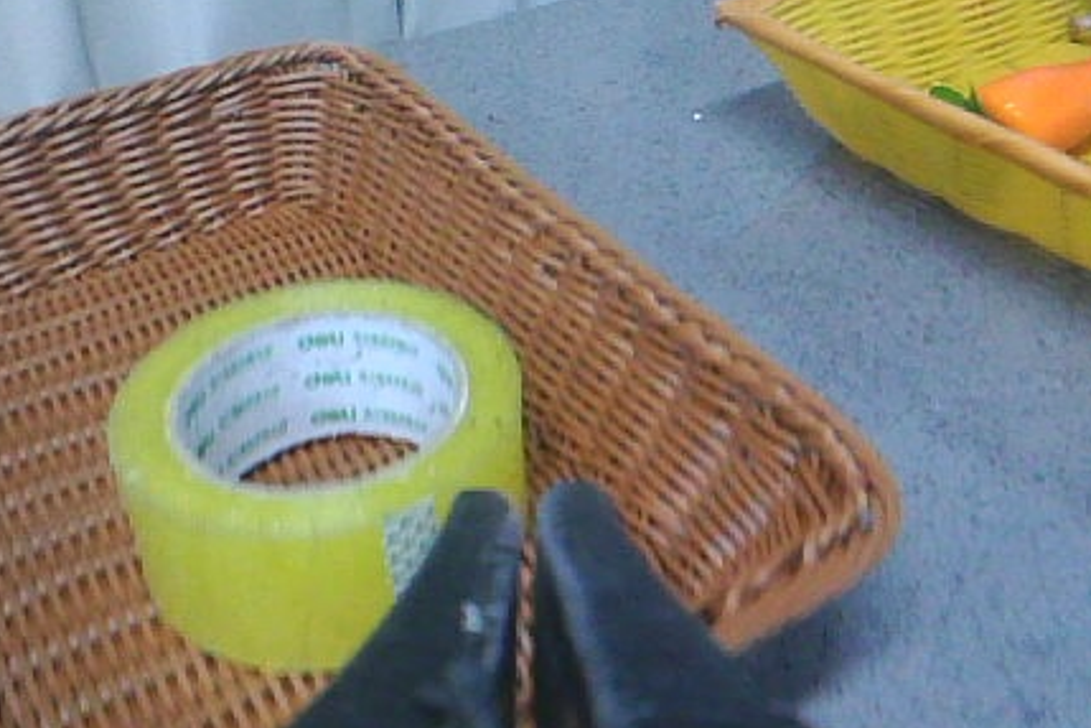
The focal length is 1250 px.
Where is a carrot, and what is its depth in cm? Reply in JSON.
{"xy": [1056, 103], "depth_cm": 50.1}
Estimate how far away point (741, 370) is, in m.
0.334
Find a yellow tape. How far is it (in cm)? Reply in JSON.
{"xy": [275, 579], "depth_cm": 29.7}
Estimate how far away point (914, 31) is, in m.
0.581
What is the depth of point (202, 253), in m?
0.486
